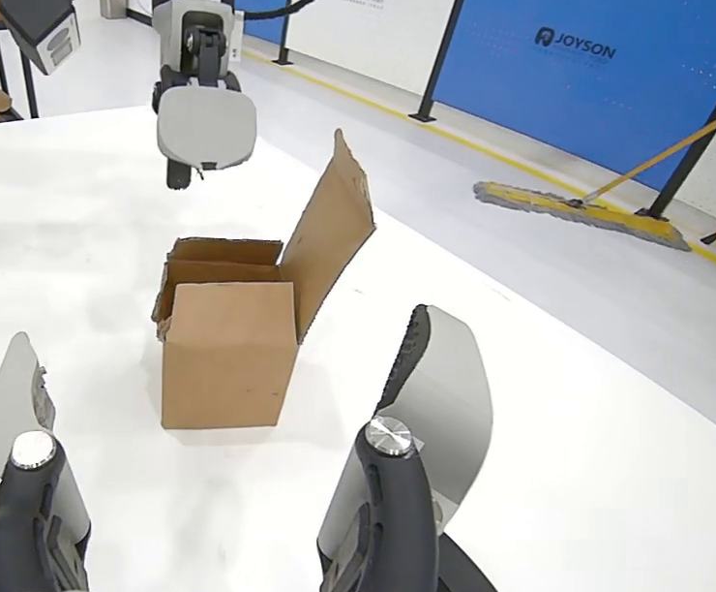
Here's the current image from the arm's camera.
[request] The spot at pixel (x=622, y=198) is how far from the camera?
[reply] Around 281.2 centimetres.
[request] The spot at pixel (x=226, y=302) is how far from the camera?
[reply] Around 25.9 centimetres.
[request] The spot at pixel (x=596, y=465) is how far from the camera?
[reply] Around 36.9 centimetres.
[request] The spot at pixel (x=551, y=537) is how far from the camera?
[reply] Around 31.1 centimetres.
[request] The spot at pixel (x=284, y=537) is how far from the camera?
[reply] Around 25.6 centimetres.
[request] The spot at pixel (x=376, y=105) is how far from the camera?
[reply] Around 322.4 centimetres.
